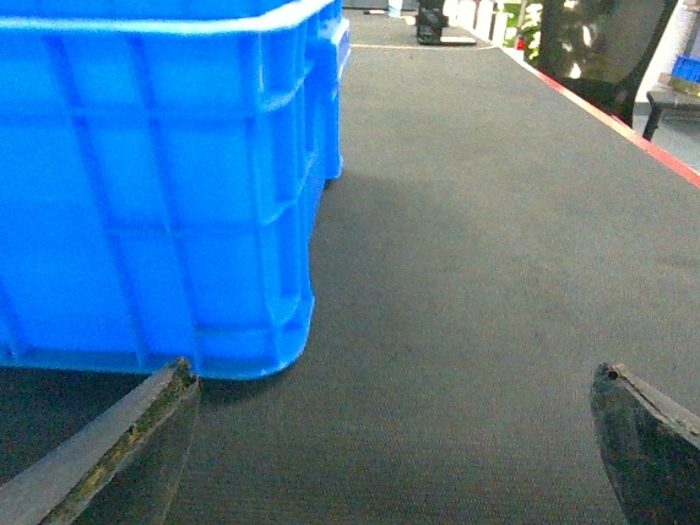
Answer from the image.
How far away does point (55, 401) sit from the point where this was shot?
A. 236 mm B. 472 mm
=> A. 236 mm
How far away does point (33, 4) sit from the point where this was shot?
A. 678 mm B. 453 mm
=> B. 453 mm
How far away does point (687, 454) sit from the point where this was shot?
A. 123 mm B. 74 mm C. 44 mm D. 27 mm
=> B. 74 mm
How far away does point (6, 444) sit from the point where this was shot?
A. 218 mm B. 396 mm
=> A. 218 mm
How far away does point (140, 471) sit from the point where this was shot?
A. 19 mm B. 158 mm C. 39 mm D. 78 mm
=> D. 78 mm
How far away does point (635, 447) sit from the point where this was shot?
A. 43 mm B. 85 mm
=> B. 85 mm
